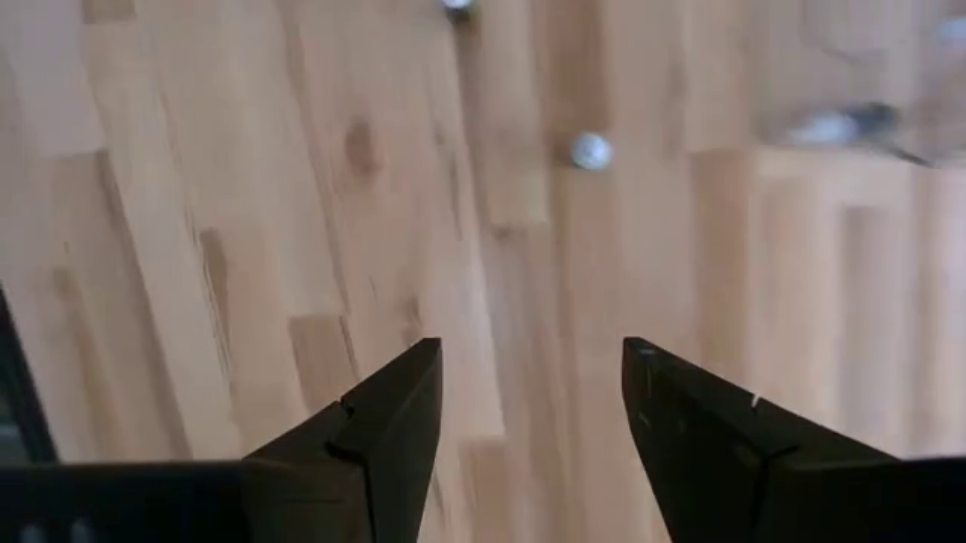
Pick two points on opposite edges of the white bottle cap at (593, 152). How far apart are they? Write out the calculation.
Actual span: about 2.1 cm
Endpoints: (571, 152), (612, 152)
Span in the image = 612 - 571 = 41 px
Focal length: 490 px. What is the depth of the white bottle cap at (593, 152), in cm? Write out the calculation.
Depth = focal length * actual span / span in the image = 490 * 2.1 / 41 = 25.1 cm
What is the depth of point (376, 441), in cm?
6.3
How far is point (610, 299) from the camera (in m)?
0.308
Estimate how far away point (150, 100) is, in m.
0.290
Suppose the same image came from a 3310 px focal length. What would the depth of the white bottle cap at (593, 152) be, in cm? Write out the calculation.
Depth = focal length * actual span / span in the image = 3310 * 2.1 / 41 = 169.5 cm
